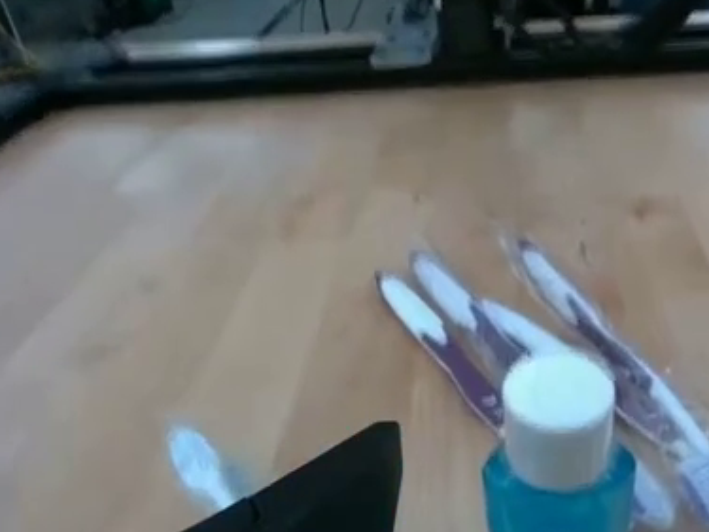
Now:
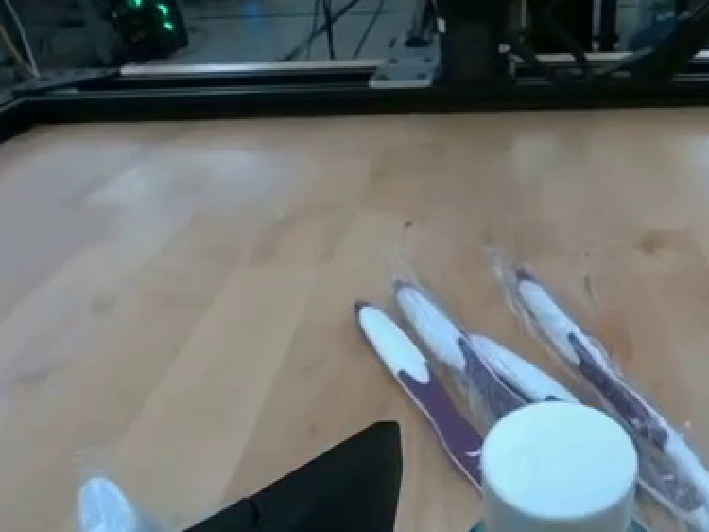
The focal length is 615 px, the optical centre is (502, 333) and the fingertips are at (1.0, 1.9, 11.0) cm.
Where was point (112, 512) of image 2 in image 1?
[200, 453]
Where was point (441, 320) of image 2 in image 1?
[454, 287]
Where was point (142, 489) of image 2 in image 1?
[214, 439]
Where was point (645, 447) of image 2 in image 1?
[633, 391]
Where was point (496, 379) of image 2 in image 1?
[505, 339]
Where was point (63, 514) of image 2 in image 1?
[153, 462]
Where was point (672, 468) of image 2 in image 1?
[655, 408]
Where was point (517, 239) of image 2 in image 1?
[518, 210]
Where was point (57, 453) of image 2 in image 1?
[130, 419]
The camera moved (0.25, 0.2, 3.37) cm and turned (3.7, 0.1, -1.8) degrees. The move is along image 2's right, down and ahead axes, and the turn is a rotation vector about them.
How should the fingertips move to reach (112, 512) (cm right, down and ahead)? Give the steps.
In image 1: (200, 453)
Lens distortion: small
Corrected for the turn = (200, 453) rotated by (-3.7, -0.1, 1.8) degrees = (190, 485)
Disparity in x = 190 - 112 = 78 px
Pixels from centre = 190 - 502 = -312 px
Depth = (focal length * move right - pixels from centre * move ahead) / disparity = (615 * 0.25 - (-312) * 3.37) / 78 = (153.75 - (-1051.44)) / 78 = 1205.19 / 78 = 15.5 cm
Right of the camera = (x - centre x) * depth / focal length = (112 - 502) * 15.5 / 615 = -9.8 cm
Down from the camera = (y - centre y) * depth / focal length = (512 - 333) * 15.5 / 615 = 4.5 cm
From the fingertips = (right, down, depth) - fingertips = (-9.8, 4.5, 15.5) - (1.0, 1.9, 11.0) = (-10.8, 2.6, 4.5) cm
Would closing now pinch that exact spot? no
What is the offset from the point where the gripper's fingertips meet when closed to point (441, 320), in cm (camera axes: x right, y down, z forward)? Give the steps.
In image 1: (454, 287)
Lens distortion: small
Corrected for the turn = (454, 287) rotated by (-3.7, -0.1, 1.8) degrees = (454, 325)
Disparity in x = 454 - 441 = 13 px
Pixels from centre = 454 - 502 = -48 px
Depth = (focal length * move right - pixels from centre * move ahead) / disparity = (615 * 0.25 - (-48) * 3.37) / 13 = (153.75 - (-161.76)) / 13 = 315.51 / 13 = 24.3 cm
Right of the camera = (x - centre x) * depth / focal length = (441 - 502) * 24.3 / 615 = -2.4 cm
Down from the camera = (y - centre y) * depth / focal length = (320 - 333) * 24.3 / 615 = -0.5 cm
From the fingertips = (right, down, depth) - fingertips = (-2.4, -0.5, 24.3) - (1.0, 1.9, 11.0) = (-3.4, -2.4, 13.3) cm
Would closing now pinch that exact spot? no
